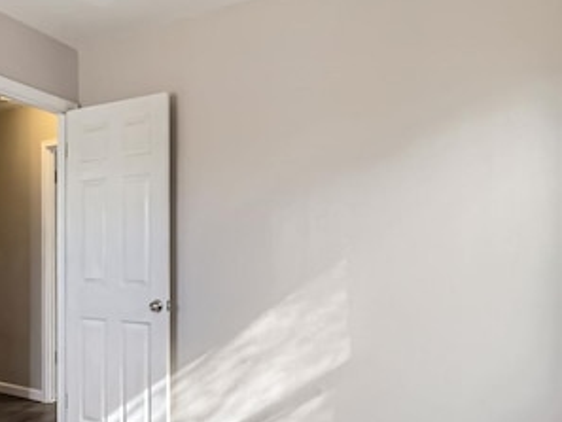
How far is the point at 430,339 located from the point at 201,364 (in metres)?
1.09

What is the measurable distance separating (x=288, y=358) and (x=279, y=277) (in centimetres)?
39

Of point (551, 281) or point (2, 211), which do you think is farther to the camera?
point (2, 211)

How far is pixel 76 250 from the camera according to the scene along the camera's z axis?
286cm

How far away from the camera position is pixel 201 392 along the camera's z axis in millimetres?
2638

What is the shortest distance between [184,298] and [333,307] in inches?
30.7

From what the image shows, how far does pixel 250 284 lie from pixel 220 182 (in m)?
0.54

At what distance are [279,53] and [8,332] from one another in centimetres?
314

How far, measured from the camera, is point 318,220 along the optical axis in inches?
98.8

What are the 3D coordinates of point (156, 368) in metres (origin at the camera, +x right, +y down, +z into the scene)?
(-0.66, 0.83, 2.61)

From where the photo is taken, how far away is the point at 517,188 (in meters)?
2.26

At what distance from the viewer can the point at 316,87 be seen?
2.57 metres

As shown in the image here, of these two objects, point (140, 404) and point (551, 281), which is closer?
point (551, 281)

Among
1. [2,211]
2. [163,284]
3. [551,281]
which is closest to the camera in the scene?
[551,281]

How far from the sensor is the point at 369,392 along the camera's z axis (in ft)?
7.75

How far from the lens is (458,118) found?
7.70ft

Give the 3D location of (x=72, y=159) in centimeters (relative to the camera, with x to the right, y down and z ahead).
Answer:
(-122, -30, 290)

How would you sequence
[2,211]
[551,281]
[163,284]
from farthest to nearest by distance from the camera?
[2,211]
[163,284]
[551,281]

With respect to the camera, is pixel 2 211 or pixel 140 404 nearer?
pixel 140 404

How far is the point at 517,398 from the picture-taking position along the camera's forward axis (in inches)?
86.1

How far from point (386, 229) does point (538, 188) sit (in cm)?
54

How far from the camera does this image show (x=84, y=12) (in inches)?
105

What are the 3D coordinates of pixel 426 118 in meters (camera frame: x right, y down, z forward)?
(0.55, -0.36, 2.39)
